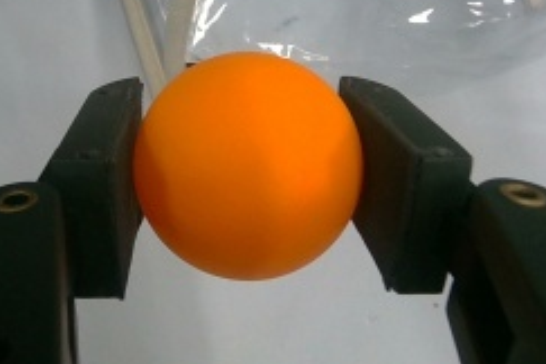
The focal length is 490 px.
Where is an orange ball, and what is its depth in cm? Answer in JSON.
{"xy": [248, 149], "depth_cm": 8.4}
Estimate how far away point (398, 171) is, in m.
0.080
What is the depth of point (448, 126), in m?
0.280
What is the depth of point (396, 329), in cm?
25.5
